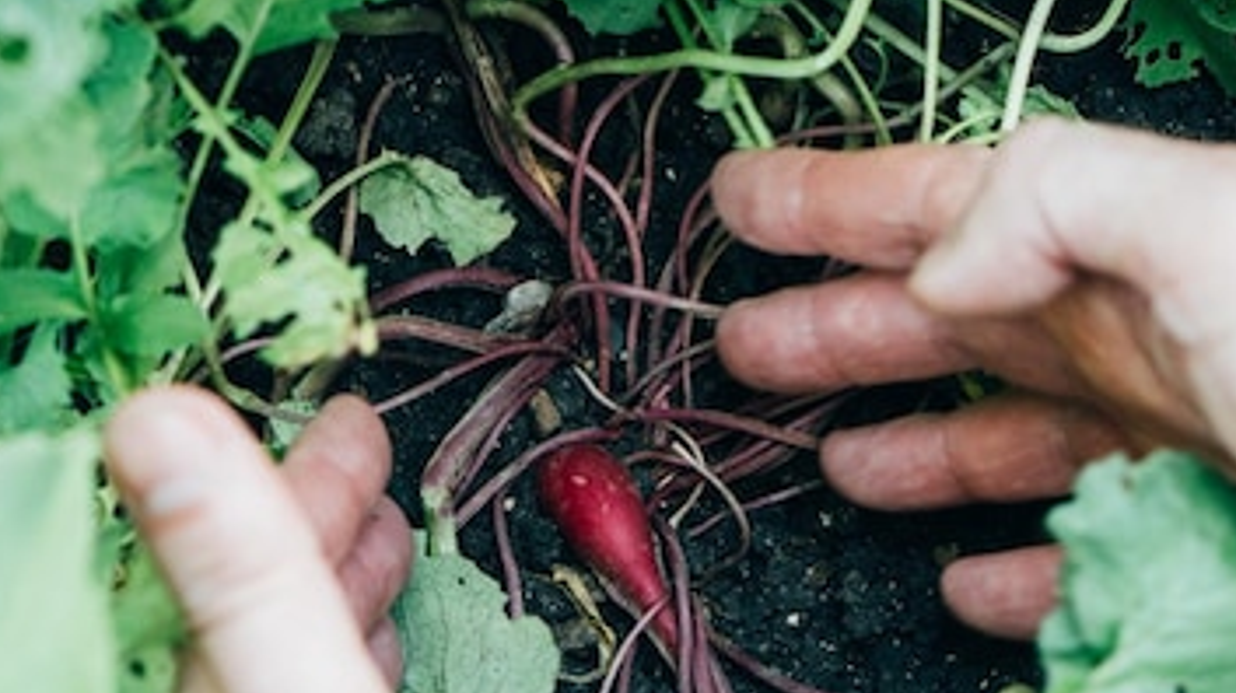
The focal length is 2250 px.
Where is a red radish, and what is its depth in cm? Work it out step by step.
Location: (607, 526)
Edge pixels: (558, 449), (674, 649)
Span in pixels = √((674 − 558)² + (649 − 449)²) = 231 px
True span ≈ 4.8 cm
Distance = focal length × true span / span in pixels = 2250 × 4.8 / 231 = 46.8 cm
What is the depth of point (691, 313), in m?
0.478
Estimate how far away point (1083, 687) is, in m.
0.346
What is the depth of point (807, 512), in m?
0.482
